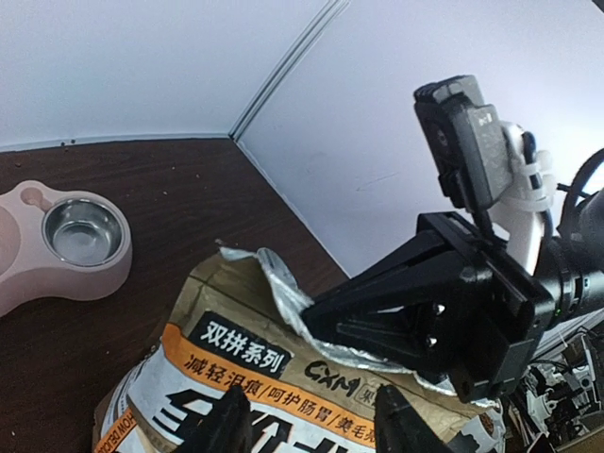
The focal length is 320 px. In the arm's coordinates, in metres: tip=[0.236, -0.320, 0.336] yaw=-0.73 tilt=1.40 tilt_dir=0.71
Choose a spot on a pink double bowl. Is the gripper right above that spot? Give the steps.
Pink double bowl: pixel (66, 241)
Spot straight below the gripper: below the image
Error right in the image ≈ -0.200 m
Error up in the image ≈ 0.229 m
Image right, in the arm's axes = (cos(yaw), sin(yaw)) = (cos(-0.73), sin(-0.73)) = (0.745, -0.667)
Image up, in the arm's axes = (-sin(yaw), cos(yaw)) = (0.667, 0.745)
Move = error right × image right + error up × image up = -0.200 × (0.745, -0.667) + 0.229 × (0.667, 0.745) = (0.004, 0.304) m
Goal = tip + move = (0.236, -0.320) + (0.004, 0.304) = (0.240, -0.016) m
Distance to move = √(0.004² + 0.304²) = 0.304 m
Lined up (within 0.02 m)? 0.304 ≥ 0.02, so no
